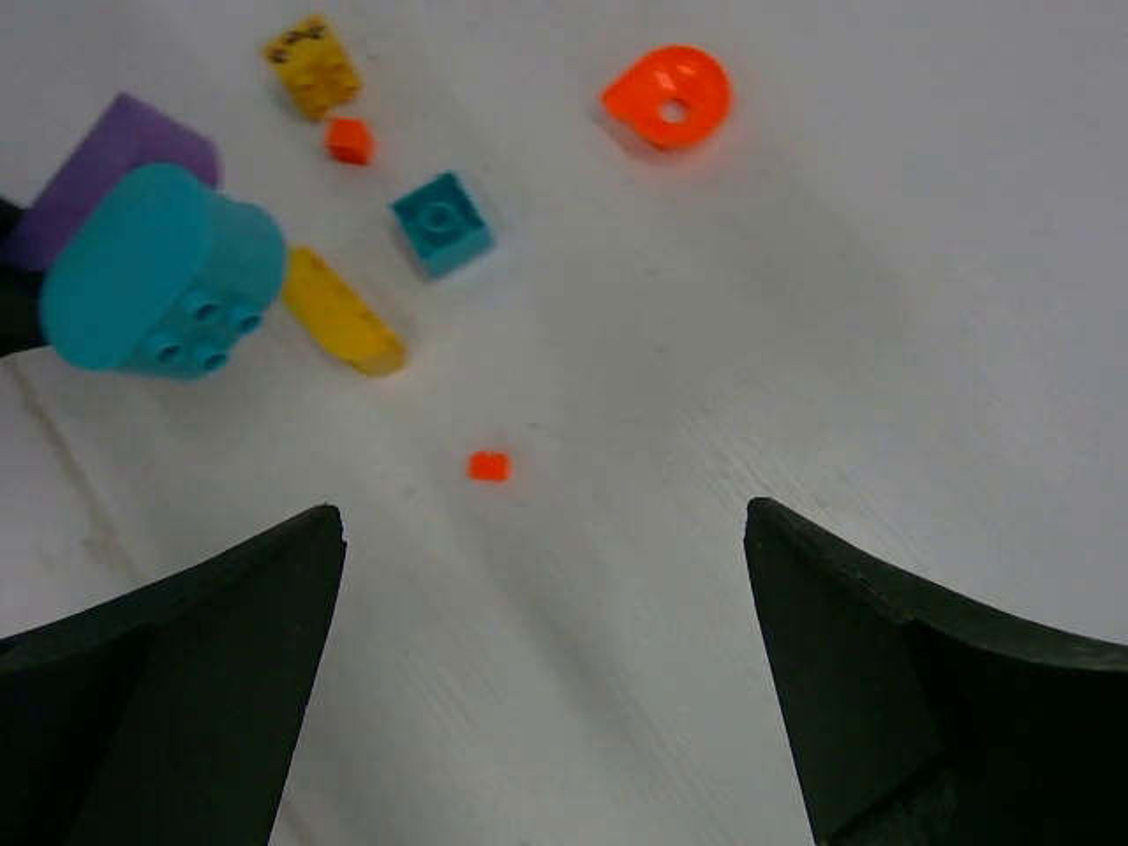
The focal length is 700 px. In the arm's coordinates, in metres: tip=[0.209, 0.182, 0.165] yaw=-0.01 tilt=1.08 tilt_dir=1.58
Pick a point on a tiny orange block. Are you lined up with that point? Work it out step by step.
Tiny orange block: pixel (349, 141)
Where the gripper would land if lowered straight down: (569, 546)
Error right in the picture ≈ -0.095 m
Error up in the picture ≈ 0.176 m
Picture right, in the arm's axes = (cos(yaw), sin(yaw)) = (cos(-0.01), sin(-0.01)) = (1.000, -0.010)
Picture up, in the arm's axes = (-sin(yaw), cos(yaw)) = (0.010, 1.000)
Move = error right * picture right + error up * picture up = -0.095 * (1.000, -0.010) + 0.176 * (0.010, 1.000) = (-0.093, 0.177) m
New position = tip + move = (0.209, 0.182) + (-0.093, 0.177) = (0.116, 0.359) m
Distance to move = sqrt((-0.093)^2 + 0.177^2) = 0.200 m
Lined up (within 0.02 m)? 0.200 >= 0.02, so no
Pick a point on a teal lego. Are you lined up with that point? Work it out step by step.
Teal lego: pixel (173, 268)
Where the gripper would land if lowered straight down: (569, 546)
Error right in the picture ≈ -0.104 m
Error up in the picture ≈ 0.071 m
Picture right, in the arm's axes = (cos(yaw), sin(yaw)) = (cos(-0.01), sin(-0.01)) = (1.000, -0.010)
Picture up, in the arm's axes = (-sin(yaw), cos(yaw)) = (0.010, 1.000)
Move = error right * picture right + error up * picture up = -0.104 * (1.000, -0.010) + 0.071 * (0.010, 1.000) = (-0.103, 0.072) m
New position = tip + move = (0.209, 0.182) + (-0.103, 0.072) = (0.106, 0.254) m
Distance to move = sqrt((-0.103)^2 + 0.072^2) = 0.126 m
Lined up (within 0.02 m)? 0.126 >= 0.02, so no
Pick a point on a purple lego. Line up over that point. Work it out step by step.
Purple lego: pixel (131, 136)
Where the gripper would land if lowered straight down: (569, 546)
Error right in the picture ≈ -0.117 m
Error up in the picture ≈ 0.109 m
Picture right, in the arm's axes = (cos(yaw), sin(yaw)) = (cos(-0.01), sin(-0.01)) = (1.000, -0.010)
Picture up, in the arm's axes = (-sin(yaw), cos(yaw)) = (0.010, 1.000)
Move = error right * picture right + error up * picture up = -0.117 * (1.000, -0.010) + 0.109 * (0.010, 1.000) = (-0.116, 0.110) m
New position = tip + move = (0.209, 0.182) + (-0.116, 0.110) = (0.093, 0.292) m
Distance to move = sqrt((-0.116)^2 + 0.110^2) = 0.160 m
Already lined up (within 0.02 m)? 0.160 >= 0.02, so no
